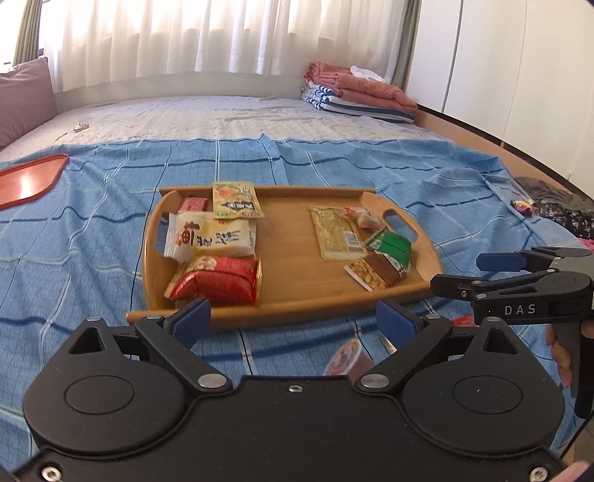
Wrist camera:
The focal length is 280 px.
Taking point (133,160) as the reference, how far behind it is point (411,114) in depth in centimeters?
89.6
What distance separates point (482,141) from the camera in centimeters?
99.8
Work out how far point (241,85) is from the camera's viewpoint. (Unit: centimeters)
137.7
